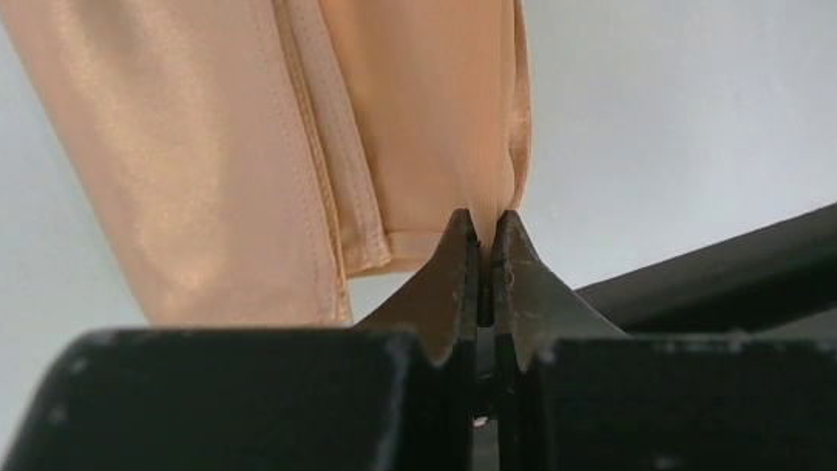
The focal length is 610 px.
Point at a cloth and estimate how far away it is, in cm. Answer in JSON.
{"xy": [258, 5], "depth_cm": 16.6}
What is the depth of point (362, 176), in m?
0.182
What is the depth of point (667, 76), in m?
0.193
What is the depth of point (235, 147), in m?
0.179
